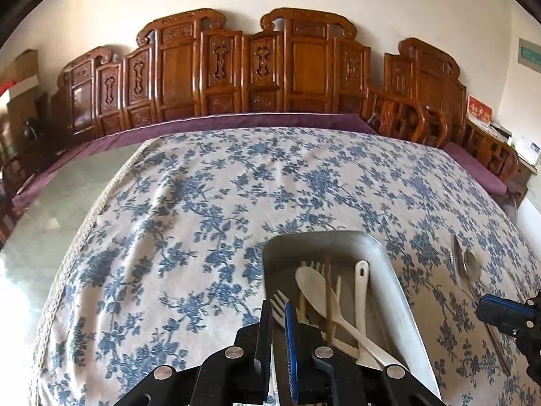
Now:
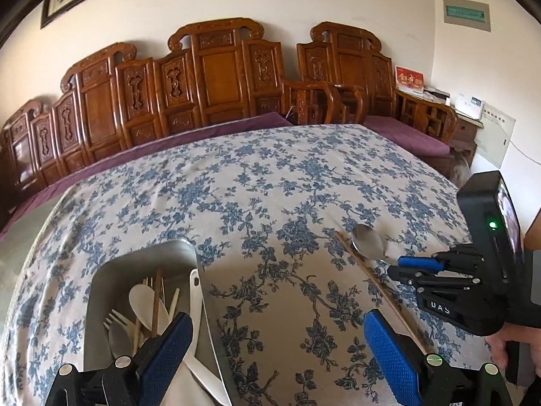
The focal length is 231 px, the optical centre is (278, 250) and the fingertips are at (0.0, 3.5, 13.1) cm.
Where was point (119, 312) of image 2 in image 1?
[282, 292]
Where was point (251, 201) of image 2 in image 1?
[381, 206]
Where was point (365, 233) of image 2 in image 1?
[470, 259]
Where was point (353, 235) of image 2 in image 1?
[464, 258]
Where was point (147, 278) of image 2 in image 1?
[309, 261]
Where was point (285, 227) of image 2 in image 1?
[414, 239]
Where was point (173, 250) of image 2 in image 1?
[348, 240]
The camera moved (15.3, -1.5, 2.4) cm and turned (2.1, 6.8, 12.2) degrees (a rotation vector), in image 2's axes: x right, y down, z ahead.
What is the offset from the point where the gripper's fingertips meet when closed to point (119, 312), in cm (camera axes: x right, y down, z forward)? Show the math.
Match in image 1: (282, 292)
Lens distortion: too large to triangulate
Depth ≈ 20.3 cm
Right of the camera ≈ -17.6 cm
Down from the camera ≈ 6.9 cm
From the fingertips = (right, down, depth) − fingertips = (-17.6, 6.9, 20.3) − (0.0, 3.5, 13.1) = (-17.6, 3.4, 7.2) cm
If I closed now, would that point be between the fingertips? no
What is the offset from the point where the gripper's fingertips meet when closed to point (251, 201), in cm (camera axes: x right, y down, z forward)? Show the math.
Match in image 1: (381, 206)
Lens distortion: too large to triangulate
Depth ≈ 34.6 cm
Right of the camera ≈ -4.3 cm
Down from the camera ≈ -7.5 cm
From the fingertips = (right, down, depth) − fingertips = (-4.3, -7.5, 34.6) − (0.0, 3.5, 13.1) = (-4.3, -11.0, 21.5) cm
If I closed now, would that point be between the fingertips? no
